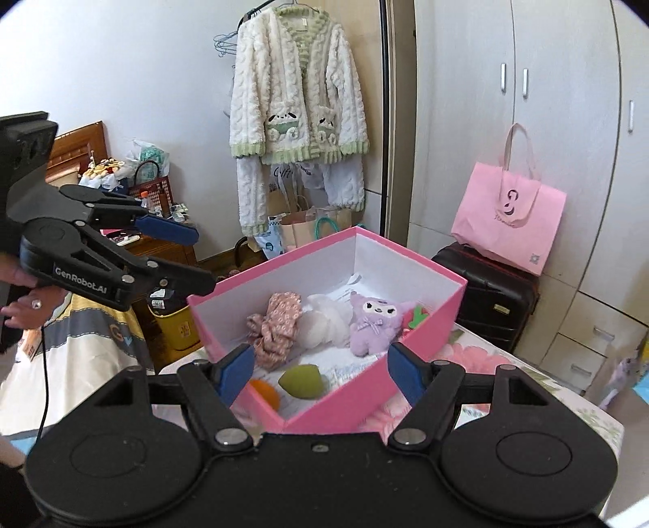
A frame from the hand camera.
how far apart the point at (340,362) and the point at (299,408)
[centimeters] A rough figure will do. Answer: 9
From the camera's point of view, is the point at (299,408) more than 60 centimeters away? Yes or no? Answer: no
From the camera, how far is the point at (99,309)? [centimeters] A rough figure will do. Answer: 85
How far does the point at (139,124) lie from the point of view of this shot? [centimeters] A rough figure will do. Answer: 114
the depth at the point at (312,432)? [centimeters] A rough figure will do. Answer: 24
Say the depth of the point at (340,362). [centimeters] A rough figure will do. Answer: 39
